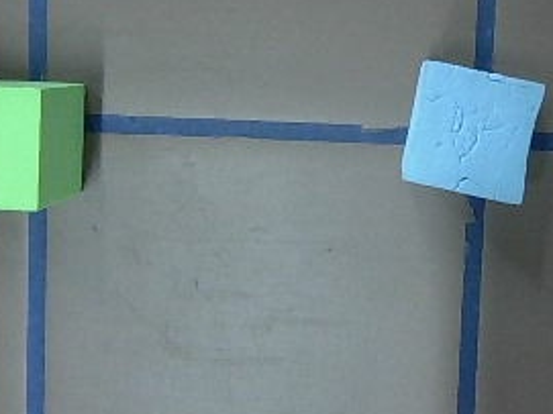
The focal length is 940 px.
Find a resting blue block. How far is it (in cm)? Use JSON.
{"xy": [472, 115], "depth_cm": 46.0}
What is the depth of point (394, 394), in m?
0.528
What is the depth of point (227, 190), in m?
0.520
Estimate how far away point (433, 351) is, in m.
0.525
